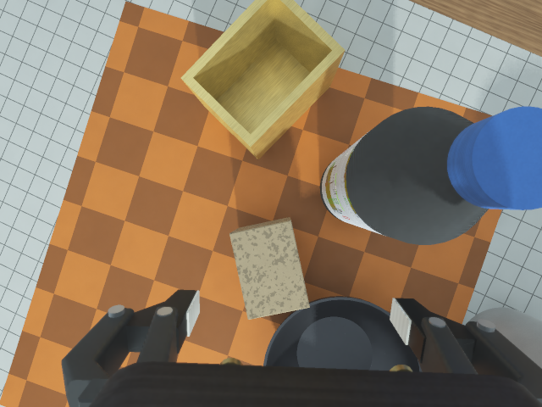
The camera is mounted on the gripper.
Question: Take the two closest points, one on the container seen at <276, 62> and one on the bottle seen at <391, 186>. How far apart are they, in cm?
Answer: 5.2

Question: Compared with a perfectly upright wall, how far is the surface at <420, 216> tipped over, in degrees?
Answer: 28

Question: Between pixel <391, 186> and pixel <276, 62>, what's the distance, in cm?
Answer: 20.3

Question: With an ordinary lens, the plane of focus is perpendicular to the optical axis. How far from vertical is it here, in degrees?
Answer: 88

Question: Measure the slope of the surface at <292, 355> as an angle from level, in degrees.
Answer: 35

